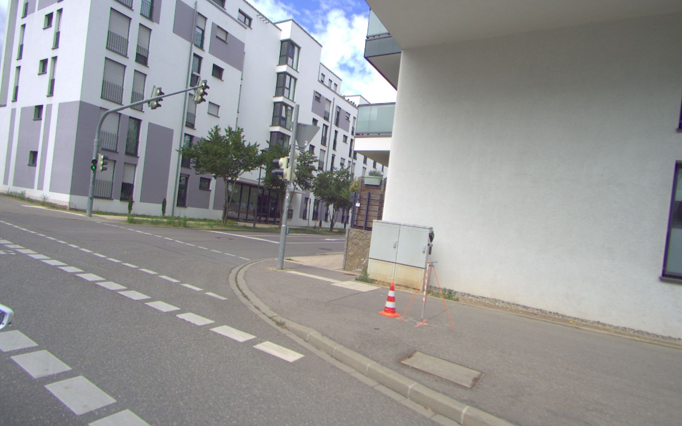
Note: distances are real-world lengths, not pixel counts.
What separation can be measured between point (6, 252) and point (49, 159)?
1868cm

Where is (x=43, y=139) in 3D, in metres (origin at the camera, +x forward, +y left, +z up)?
(21.90, 18.66, 5.01)

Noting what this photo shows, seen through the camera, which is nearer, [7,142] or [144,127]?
[144,127]

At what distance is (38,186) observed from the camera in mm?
21943

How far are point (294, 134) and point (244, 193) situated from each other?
3042 cm

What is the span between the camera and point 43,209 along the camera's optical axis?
695 inches

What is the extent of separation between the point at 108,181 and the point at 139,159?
7.58 ft

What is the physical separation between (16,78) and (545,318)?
3443 cm

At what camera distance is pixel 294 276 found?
333 inches

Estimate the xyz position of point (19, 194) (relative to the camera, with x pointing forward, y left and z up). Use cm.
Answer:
(2334, 2153, 182)

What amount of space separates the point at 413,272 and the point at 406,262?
31 cm

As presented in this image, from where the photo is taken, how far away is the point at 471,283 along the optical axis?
8.75m

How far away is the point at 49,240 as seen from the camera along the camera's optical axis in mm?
9257

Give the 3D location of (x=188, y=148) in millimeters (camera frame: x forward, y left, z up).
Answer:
(21693, 9538, 4378)

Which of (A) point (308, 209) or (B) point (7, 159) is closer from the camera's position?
(B) point (7, 159)

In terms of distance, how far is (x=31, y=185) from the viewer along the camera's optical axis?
73.8 feet

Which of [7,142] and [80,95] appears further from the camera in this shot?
[7,142]

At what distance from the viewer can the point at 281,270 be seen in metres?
9.11

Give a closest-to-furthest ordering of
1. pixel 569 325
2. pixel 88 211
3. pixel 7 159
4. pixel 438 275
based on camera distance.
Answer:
1. pixel 569 325
2. pixel 438 275
3. pixel 88 211
4. pixel 7 159

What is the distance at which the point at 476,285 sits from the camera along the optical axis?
870 centimetres

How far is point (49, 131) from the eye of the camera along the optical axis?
70.8ft

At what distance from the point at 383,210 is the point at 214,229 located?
1401 cm

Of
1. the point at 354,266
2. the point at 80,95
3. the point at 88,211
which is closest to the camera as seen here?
the point at 354,266
